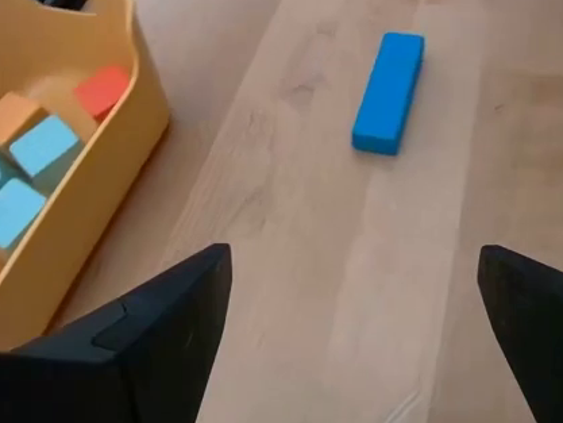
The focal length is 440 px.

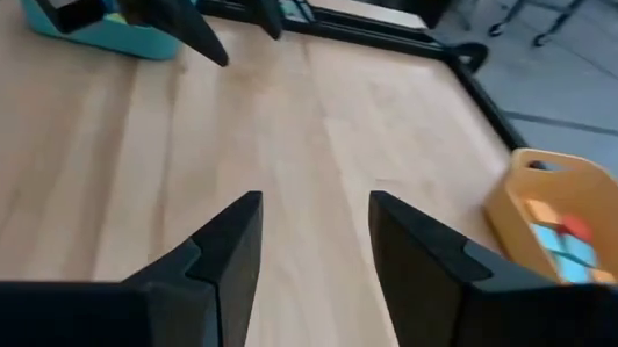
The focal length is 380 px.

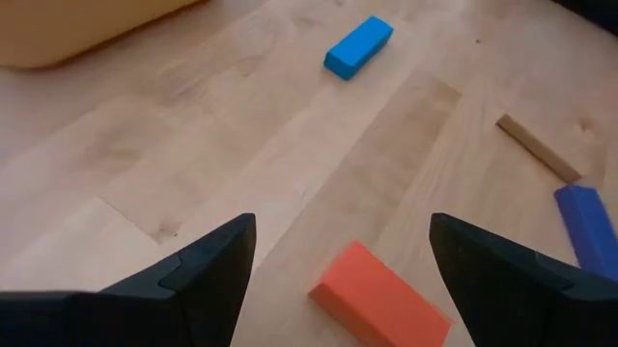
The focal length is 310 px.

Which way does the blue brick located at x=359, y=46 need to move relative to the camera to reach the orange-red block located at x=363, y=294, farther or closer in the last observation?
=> Closer.
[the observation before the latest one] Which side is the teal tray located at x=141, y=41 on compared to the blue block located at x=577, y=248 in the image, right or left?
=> Left.
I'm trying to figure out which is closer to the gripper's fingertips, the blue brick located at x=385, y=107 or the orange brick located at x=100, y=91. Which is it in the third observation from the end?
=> The blue brick.
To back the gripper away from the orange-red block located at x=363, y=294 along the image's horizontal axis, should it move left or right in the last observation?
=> Left.
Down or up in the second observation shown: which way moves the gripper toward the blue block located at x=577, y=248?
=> Down.
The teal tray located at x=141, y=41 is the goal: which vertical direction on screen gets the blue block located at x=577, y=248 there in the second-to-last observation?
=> Up.
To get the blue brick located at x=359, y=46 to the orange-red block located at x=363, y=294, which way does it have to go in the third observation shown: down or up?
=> Down.
